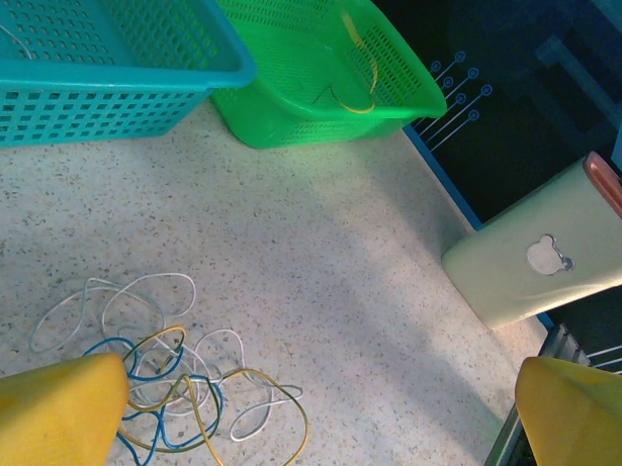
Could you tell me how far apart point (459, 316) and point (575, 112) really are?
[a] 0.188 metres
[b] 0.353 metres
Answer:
[b] 0.353 metres
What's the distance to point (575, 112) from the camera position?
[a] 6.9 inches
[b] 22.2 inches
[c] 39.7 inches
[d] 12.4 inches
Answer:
[b] 22.2 inches
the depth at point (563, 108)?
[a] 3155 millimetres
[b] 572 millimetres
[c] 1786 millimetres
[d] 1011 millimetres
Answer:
[b] 572 millimetres
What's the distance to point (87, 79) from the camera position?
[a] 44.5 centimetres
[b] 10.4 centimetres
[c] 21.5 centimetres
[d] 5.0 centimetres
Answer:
[c] 21.5 centimetres
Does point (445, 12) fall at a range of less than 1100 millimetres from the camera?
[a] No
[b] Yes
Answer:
[b] Yes
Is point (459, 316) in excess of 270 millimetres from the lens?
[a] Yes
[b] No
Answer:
[a] Yes
